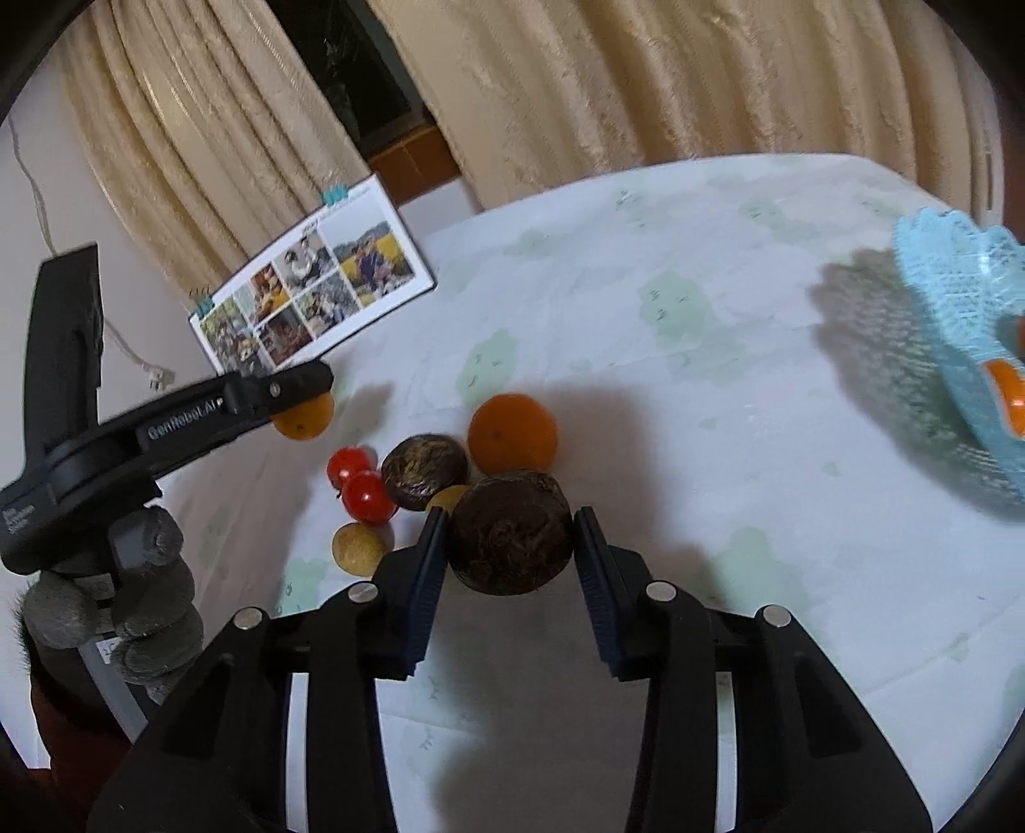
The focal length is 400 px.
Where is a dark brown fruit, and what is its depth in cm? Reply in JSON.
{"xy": [510, 527], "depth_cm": 10.9}
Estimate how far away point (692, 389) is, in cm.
17.0
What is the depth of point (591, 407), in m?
0.190
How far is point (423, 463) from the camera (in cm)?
17.4
